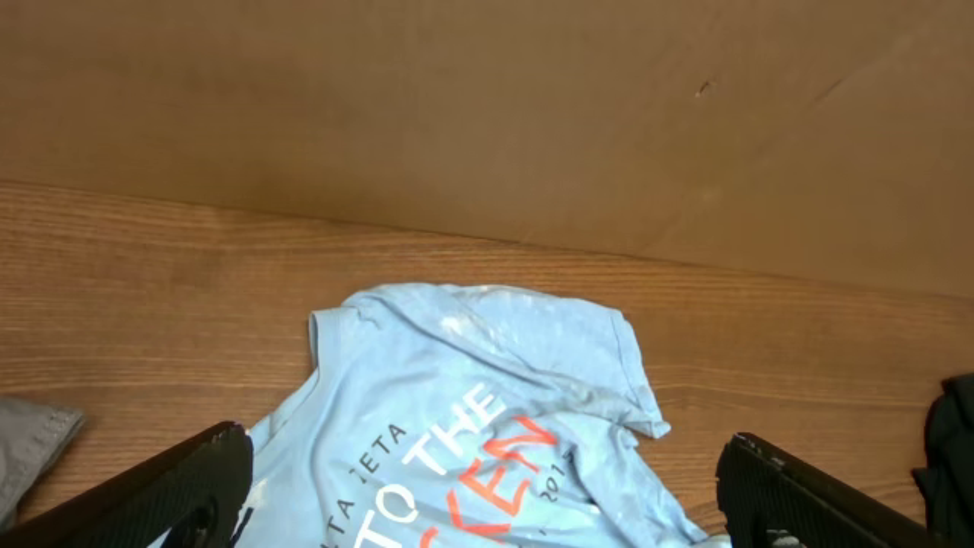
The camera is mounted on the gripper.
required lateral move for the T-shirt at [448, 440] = left
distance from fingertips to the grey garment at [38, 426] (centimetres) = 32.0
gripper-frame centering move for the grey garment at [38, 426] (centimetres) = left: 25.7, down: 12.8
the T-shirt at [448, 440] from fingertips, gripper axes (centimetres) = left: 3.4, down: 22.8, forward: 23.4
